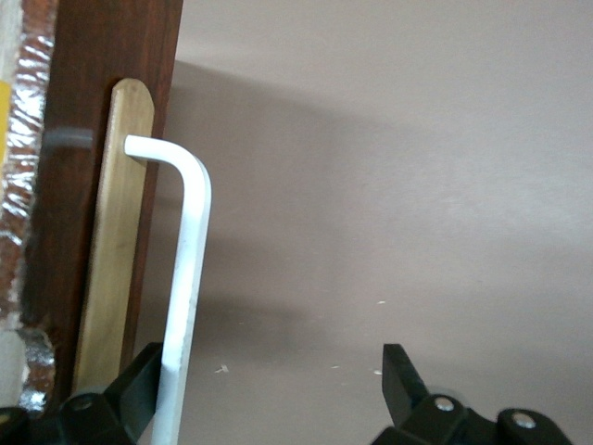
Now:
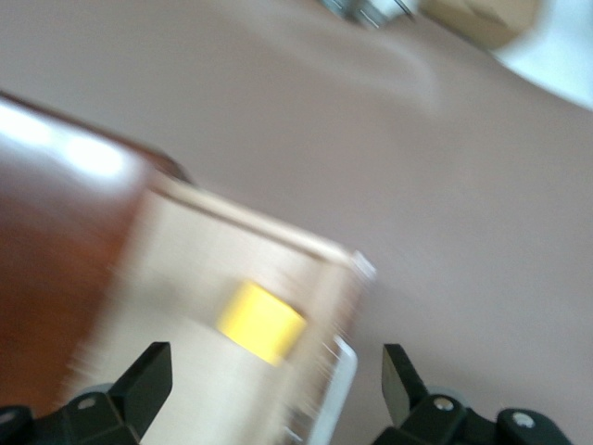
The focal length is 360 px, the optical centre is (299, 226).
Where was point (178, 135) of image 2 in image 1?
out of view
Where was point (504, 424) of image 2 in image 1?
on the gripper
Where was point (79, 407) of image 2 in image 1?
on the gripper
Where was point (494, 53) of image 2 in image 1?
out of view
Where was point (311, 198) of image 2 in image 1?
[338, 21]
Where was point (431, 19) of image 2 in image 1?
out of view
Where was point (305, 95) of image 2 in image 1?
out of view
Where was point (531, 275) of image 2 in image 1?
out of view
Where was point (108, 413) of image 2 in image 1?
on the gripper
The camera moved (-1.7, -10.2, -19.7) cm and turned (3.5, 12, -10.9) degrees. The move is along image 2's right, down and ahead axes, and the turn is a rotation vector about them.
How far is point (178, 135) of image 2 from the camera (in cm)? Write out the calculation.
Same point in image 1: out of view, so can't triangulate
Estimated depth ~ 46.1 cm
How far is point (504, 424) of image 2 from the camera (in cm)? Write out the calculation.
Same point in image 1: it moves with the camera, so can't triangulate
Estimated depth ~ 9.5 cm
